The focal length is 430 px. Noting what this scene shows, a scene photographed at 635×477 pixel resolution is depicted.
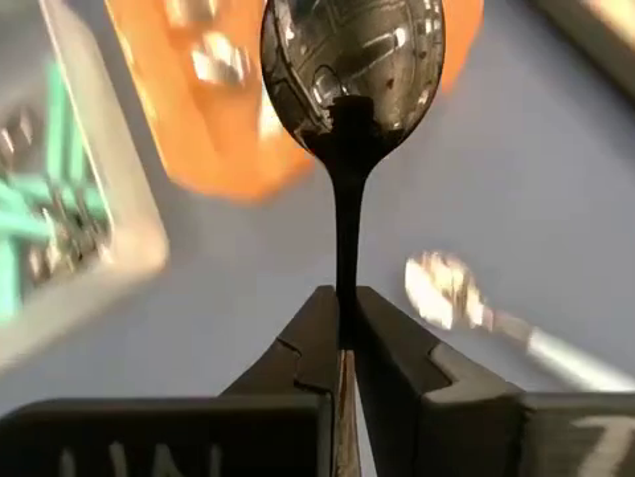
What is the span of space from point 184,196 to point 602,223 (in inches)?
10.20

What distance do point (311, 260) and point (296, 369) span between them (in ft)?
0.668

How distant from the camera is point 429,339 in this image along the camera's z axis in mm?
76

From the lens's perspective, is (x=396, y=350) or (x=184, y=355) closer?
(x=396, y=350)

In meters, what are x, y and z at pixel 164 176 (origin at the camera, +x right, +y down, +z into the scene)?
(-0.112, -0.045, 0.314)

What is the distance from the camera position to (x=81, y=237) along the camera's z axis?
0.299 metres

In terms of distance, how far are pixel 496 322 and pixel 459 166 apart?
3.63 inches

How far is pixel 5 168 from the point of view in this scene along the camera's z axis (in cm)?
34.1

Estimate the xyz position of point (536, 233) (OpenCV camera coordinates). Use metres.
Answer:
(0.120, -0.003, 0.235)

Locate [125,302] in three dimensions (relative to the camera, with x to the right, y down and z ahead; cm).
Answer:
(-13.5, 4.5, 29.8)

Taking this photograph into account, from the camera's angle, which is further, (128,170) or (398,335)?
(128,170)

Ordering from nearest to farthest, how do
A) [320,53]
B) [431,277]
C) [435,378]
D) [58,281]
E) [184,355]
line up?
1. [435,378]
2. [320,53]
3. [431,277]
4. [184,355]
5. [58,281]

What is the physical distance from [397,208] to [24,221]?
266mm

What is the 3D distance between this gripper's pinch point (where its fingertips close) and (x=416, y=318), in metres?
0.143

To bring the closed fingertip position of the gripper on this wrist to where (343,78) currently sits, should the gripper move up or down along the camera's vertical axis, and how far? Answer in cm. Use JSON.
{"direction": "up", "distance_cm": 5.0}

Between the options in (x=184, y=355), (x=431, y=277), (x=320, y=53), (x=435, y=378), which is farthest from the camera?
(x=184, y=355)

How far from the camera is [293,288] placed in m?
0.268

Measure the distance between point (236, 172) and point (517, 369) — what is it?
184 millimetres

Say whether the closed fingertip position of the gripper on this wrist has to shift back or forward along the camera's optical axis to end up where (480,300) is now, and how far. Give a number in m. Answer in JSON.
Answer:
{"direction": "forward", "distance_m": 0.126}

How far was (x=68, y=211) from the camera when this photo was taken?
30.7cm

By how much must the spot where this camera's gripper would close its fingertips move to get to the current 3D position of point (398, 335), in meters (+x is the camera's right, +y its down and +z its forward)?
(0.005, -0.001, -0.032)

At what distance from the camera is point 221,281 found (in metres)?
0.282

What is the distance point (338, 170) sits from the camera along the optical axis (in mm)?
92

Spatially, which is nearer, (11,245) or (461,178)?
(461,178)

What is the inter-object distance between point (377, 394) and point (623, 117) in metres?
0.241

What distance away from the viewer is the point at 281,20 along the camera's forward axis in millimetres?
85

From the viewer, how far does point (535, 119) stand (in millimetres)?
250
